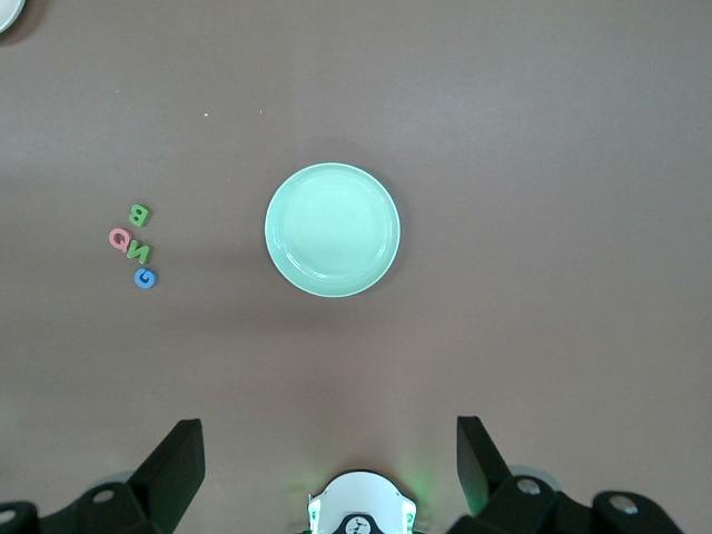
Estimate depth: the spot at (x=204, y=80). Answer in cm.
61.8
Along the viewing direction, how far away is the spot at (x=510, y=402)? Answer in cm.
70.2
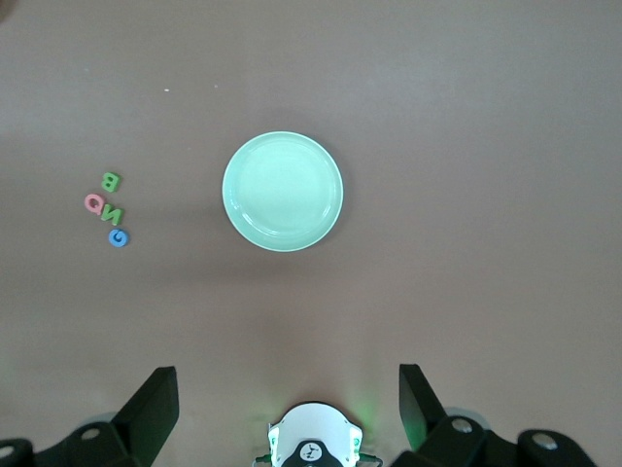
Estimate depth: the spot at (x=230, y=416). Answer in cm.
76.1
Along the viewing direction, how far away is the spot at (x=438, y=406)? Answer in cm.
11.4
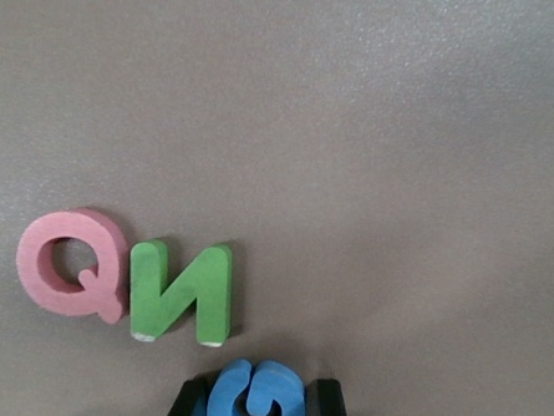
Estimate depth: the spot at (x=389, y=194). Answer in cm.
14.7
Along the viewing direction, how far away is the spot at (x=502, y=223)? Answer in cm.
14.5
